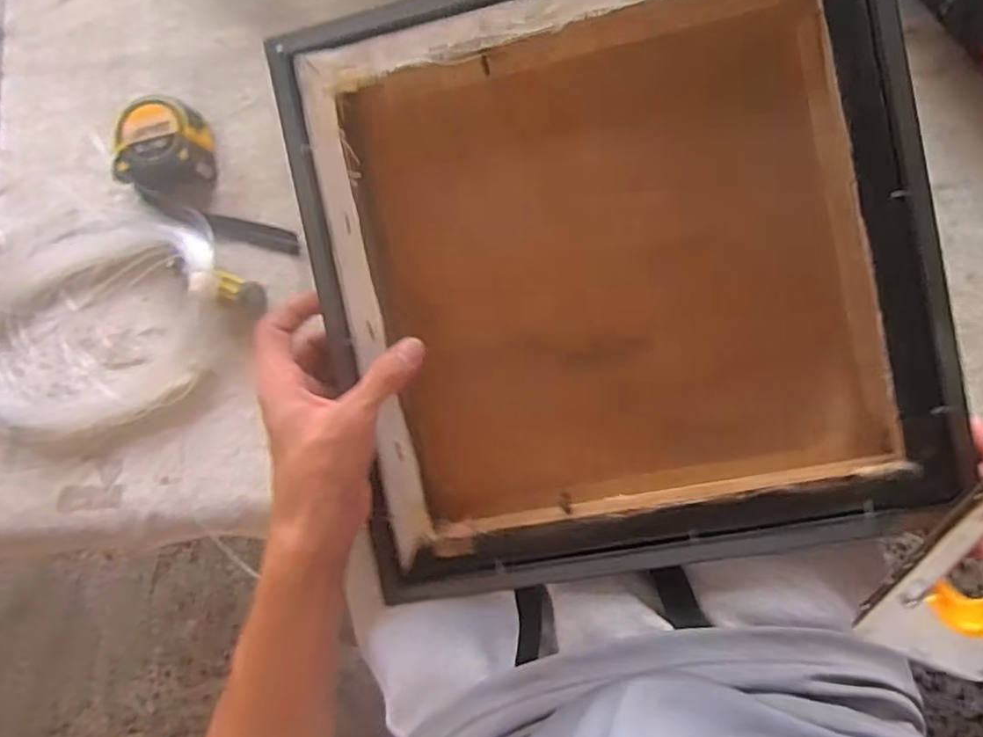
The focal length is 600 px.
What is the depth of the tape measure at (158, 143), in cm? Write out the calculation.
Endpoints: (113, 145), (216, 145)
Actual size: about 8.3 cm
Size in pixels = 216 - 113 = 103 px
Distance from the camera = focal length * actual size / size in pixels = 600 * 8.3 / 103 = 48.3 cm
